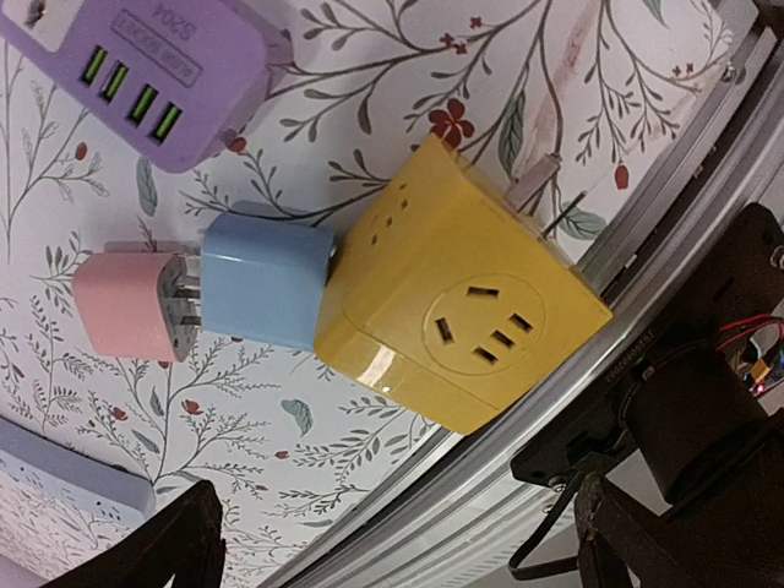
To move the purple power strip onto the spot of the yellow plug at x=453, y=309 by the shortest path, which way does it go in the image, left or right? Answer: right
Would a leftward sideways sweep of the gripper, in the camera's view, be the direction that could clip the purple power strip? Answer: yes
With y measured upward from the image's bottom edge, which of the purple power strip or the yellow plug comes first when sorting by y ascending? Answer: the yellow plug
